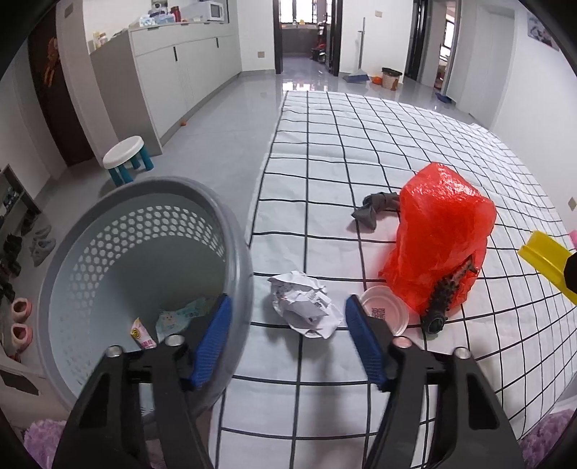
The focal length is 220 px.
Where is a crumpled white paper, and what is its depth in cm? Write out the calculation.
Location: (307, 305)
Edge pixels: (277, 274), (333, 333)
Apparent span = sqrt((333 - 277)^2 + (333 - 274)^2) = 81 px
True span: about 5.0 cm
Depth = focal length * true span / apparent span = 220 * 5.0 / 81 = 13.6 cm
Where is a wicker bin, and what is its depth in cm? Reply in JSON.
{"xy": [391, 77], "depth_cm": 189.2}
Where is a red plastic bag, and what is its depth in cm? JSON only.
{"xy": [437, 235], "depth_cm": 11.3}
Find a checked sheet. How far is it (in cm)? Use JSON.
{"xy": [360, 144], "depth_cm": 28.3}
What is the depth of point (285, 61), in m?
3.007
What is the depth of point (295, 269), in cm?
16.9
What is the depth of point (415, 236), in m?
0.121
